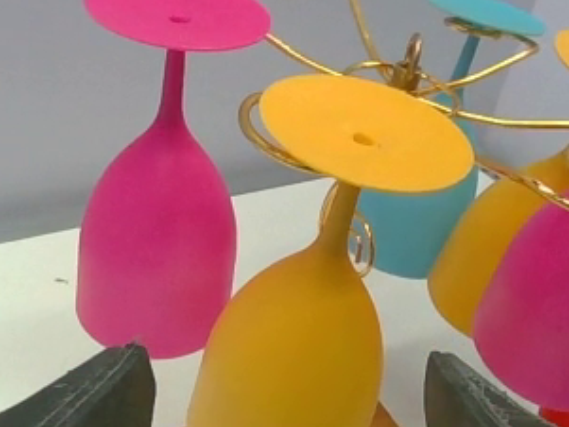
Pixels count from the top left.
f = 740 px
Which of the spot at pixel (x=552, y=320) and the spot at pixel (x=112, y=133) is at the front, depth-wise?
=> spot at pixel (x=552, y=320)
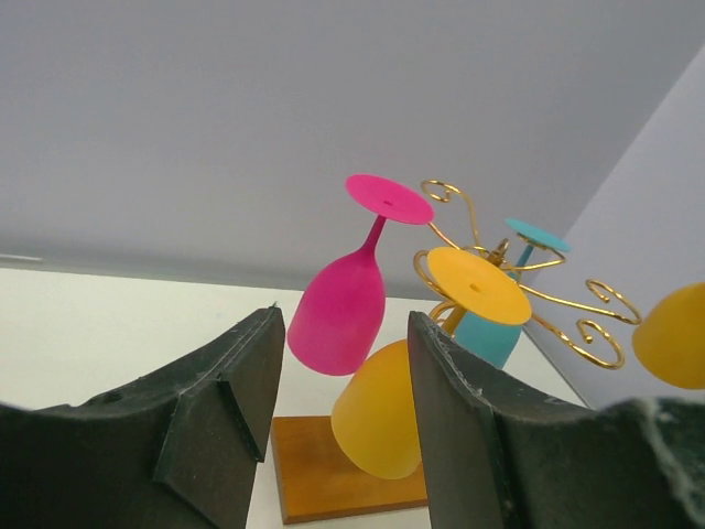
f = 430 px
Which of the spot at pixel (x=96, y=392) and the spot at pixel (x=243, y=467) is at the front, depth-wise?
=> spot at pixel (x=243, y=467)
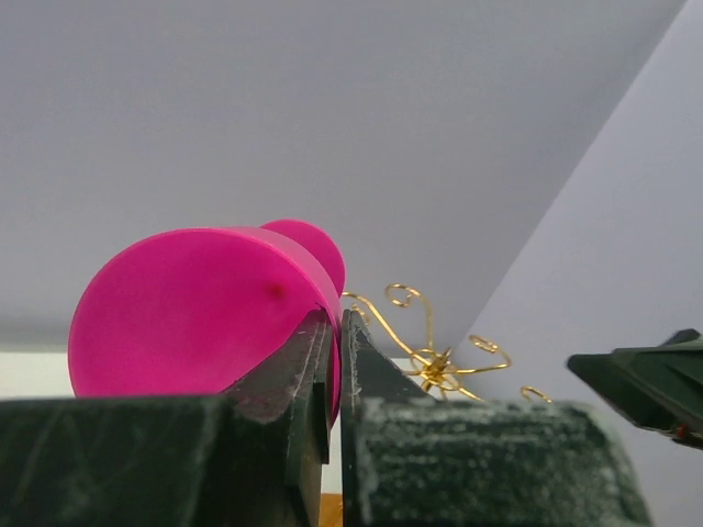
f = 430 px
Which of the spot at pixel (x=650, y=234) and the spot at pixel (x=33, y=305) is at the front, depth-wise?
=> spot at pixel (x=33, y=305)
